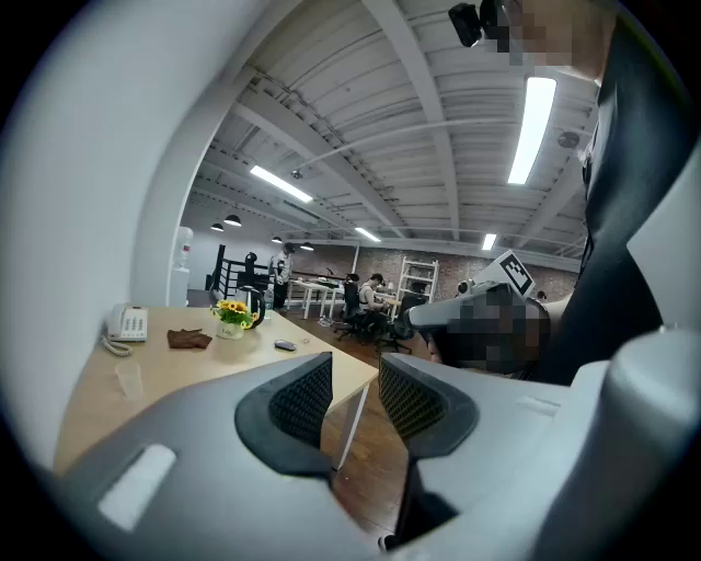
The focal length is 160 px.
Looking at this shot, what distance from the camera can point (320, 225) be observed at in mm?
5202

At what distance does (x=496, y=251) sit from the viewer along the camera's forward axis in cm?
371.9

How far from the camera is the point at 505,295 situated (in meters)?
0.165

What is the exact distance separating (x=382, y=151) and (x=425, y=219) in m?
2.416

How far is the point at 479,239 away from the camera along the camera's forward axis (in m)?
3.943

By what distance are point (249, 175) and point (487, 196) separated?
4677mm

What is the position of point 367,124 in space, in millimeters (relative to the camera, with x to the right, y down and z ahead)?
(176, -1878, 1609)

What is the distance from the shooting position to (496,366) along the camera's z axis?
0.150 meters

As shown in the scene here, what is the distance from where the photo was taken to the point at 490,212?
8.916 ft

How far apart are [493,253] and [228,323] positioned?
5.517 m

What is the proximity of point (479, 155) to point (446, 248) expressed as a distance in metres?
3.191

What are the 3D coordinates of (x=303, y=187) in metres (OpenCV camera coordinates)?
(-1.158, -2.083, 3.536)

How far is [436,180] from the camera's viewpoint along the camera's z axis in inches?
94.77

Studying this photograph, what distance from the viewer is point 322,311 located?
407.5 centimetres

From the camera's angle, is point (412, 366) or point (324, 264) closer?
point (412, 366)

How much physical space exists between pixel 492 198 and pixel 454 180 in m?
1.208

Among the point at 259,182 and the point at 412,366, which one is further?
the point at 259,182

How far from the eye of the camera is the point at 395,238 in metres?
5.115

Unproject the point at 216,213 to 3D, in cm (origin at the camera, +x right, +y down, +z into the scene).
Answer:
(-441.0, -204.0, 424.2)

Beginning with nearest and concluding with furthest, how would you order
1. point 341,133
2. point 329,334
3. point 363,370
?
point 363,370 → point 341,133 → point 329,334

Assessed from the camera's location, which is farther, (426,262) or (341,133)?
(426,262)

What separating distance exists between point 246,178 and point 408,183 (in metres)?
3.233

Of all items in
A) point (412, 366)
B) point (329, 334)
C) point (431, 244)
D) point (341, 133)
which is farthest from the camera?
point (431, 244)
